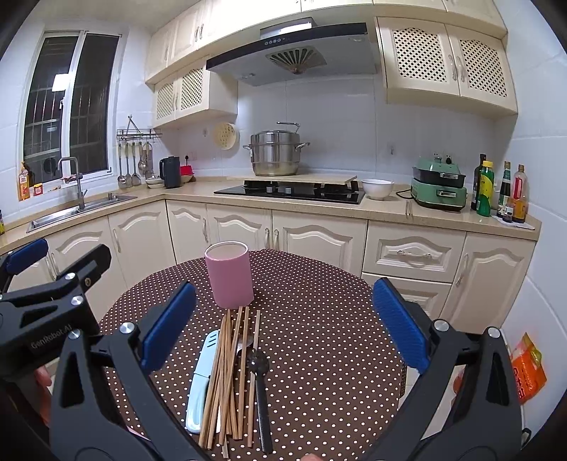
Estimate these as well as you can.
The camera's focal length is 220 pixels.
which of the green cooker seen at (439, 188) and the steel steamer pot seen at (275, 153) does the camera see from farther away Looks like the steel steamer pot.
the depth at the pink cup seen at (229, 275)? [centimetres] I'd say 36.4 centimetres.
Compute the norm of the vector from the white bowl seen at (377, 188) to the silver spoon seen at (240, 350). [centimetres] That's roughly 83.8 centimetres.
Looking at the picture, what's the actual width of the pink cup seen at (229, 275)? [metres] Roughly 0.077 metres.
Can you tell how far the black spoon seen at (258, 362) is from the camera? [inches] Around 10.1 inches.
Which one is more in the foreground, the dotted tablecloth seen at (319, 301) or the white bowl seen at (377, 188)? the dotted tablecloth
